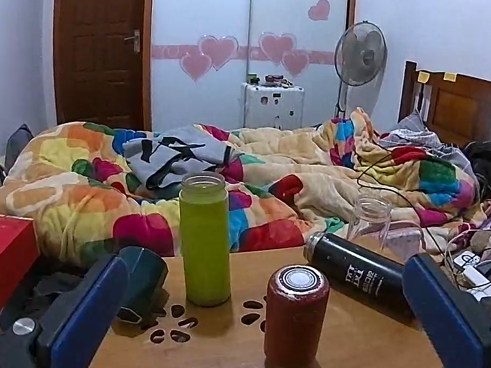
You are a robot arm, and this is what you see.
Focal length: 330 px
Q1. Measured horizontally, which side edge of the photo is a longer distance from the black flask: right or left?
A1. left

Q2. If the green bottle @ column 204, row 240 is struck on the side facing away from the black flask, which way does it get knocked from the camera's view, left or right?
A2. right

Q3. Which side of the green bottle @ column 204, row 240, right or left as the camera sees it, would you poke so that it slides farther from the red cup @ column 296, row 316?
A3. right

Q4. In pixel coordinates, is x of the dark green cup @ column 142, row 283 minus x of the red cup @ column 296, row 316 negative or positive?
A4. negative

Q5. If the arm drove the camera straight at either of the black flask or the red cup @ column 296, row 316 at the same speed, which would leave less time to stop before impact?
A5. the red cup

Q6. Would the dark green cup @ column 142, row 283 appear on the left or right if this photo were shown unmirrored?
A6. left

